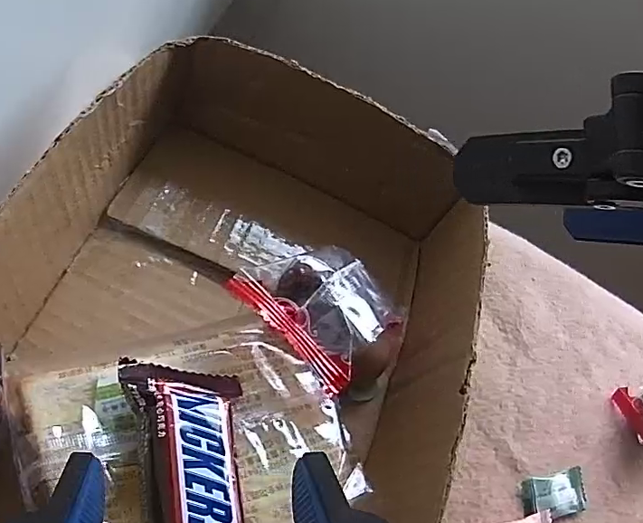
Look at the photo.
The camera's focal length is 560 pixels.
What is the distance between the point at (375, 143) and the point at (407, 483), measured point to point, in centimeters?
16.3

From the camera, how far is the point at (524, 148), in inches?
5.3

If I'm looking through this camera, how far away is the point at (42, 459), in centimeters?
14.6

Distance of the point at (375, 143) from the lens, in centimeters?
27.6

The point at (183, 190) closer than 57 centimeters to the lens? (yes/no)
Yes

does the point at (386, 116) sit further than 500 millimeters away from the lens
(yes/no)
No

